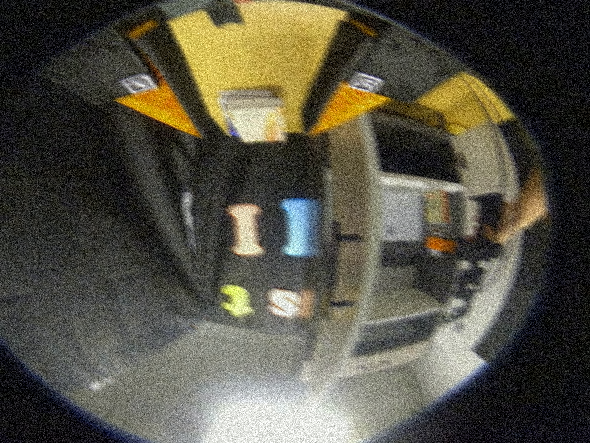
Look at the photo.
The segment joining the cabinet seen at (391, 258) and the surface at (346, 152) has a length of 59 centimetres.
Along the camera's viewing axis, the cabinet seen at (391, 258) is 70 centimetres out.
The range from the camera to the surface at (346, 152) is 28 centimetres.
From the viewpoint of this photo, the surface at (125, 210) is 53 centimetres away.
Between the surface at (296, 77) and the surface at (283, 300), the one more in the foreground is the surface at (296, 77).
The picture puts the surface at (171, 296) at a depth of 77 centimetres.
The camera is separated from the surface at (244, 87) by 46 centimetres.
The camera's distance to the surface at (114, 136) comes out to 43 centimetres.
